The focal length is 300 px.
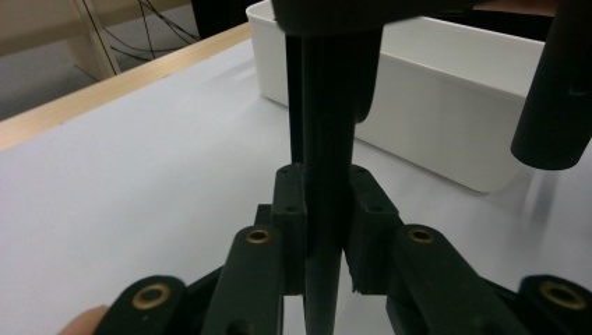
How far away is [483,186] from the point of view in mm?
248

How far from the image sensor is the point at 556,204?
255 millimetres

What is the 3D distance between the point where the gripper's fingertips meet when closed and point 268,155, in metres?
0.18

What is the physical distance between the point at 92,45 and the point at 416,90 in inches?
65.39

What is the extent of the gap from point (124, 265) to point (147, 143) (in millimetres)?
135

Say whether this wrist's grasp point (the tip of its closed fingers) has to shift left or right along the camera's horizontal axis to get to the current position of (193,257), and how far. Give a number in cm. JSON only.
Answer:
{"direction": "left", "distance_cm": 8.2}

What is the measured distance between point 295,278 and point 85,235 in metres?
0.21

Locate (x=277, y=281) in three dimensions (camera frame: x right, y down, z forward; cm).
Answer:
(-0.4, 2.2, 5.8)

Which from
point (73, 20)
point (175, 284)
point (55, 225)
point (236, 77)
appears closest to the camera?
point (175, 284)

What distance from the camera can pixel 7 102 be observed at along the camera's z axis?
4.934 feet

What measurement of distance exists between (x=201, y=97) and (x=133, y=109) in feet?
0.25

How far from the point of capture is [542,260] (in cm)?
21.7

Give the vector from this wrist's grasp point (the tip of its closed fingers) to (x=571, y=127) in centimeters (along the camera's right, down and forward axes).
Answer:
(9.5, -2.3, 0.1)

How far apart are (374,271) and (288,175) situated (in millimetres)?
41

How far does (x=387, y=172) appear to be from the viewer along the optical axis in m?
0.28

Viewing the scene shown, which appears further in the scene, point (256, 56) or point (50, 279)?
point (256, 56)

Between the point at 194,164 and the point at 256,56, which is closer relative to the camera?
the point at 194,164

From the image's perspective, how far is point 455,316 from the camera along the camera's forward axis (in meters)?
0.05

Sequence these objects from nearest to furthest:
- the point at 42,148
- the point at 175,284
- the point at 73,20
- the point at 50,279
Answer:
the point at 175,284, the point at 50,279, the point at 42,148, the point at 73,20

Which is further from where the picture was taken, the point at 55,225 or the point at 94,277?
the point at 55,225

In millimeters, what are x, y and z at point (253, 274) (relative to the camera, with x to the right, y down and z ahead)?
(-8, 21, 60)

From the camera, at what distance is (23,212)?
237mm

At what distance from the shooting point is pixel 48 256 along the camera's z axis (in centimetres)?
21.1

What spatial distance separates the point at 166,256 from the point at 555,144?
0.23m

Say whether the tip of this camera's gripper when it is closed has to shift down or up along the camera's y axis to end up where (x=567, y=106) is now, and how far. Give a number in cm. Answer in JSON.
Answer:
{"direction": "up", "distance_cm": 3.0}

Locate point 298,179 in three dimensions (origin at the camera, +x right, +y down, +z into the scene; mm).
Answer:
(1, 4, 97)

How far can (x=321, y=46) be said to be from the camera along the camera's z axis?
61mm
